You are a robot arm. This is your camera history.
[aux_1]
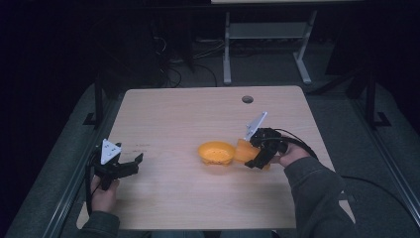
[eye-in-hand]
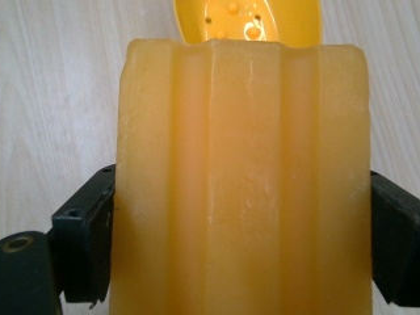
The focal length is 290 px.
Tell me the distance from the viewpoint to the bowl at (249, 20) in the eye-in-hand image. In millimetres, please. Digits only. 209
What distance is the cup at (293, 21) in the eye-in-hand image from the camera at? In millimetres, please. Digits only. 211
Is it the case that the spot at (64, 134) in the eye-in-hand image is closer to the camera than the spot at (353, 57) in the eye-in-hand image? No.
